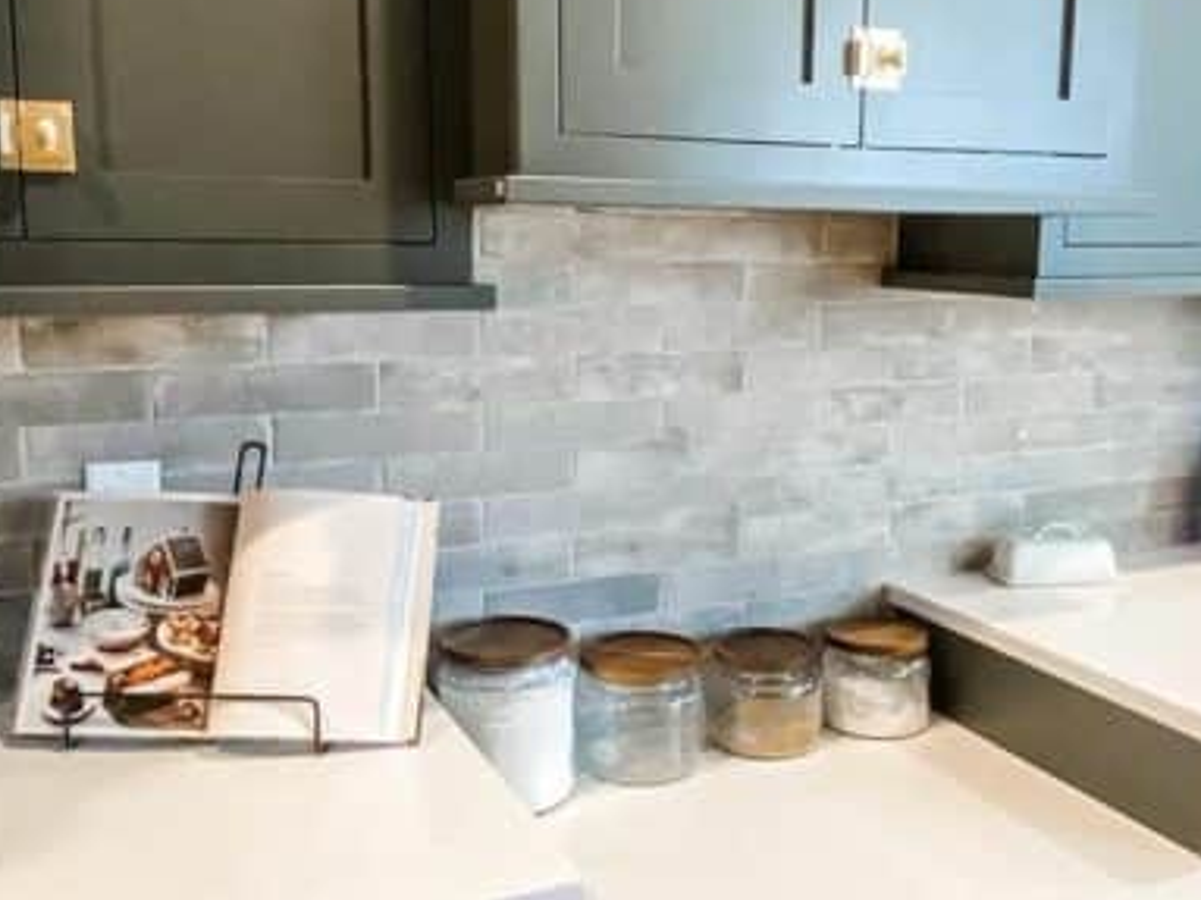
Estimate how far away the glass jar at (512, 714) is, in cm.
153.7
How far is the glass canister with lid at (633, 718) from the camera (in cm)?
165.2
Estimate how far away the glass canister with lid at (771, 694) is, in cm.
174.8
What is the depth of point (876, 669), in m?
1.820
